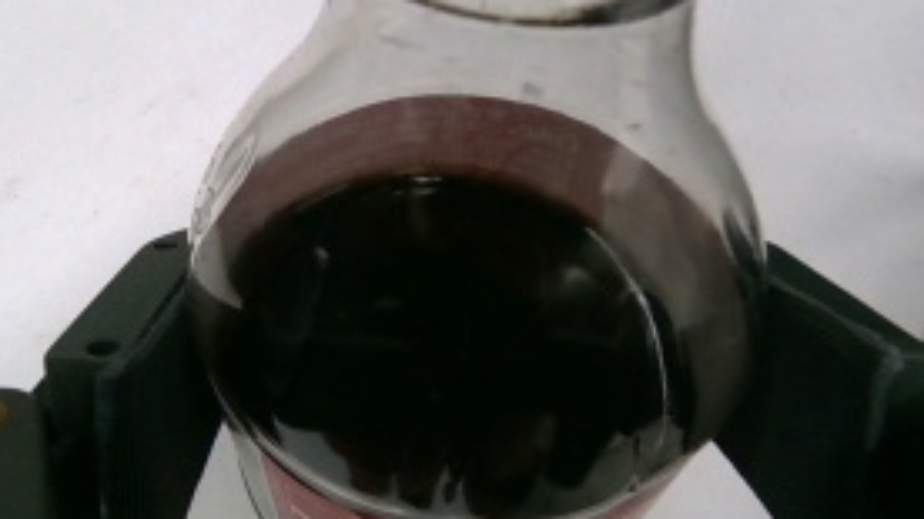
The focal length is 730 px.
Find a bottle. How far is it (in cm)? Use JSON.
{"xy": [477, 242], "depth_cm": 6.5}
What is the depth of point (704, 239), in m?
0.073
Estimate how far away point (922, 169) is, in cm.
27.6
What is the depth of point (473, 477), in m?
0.069
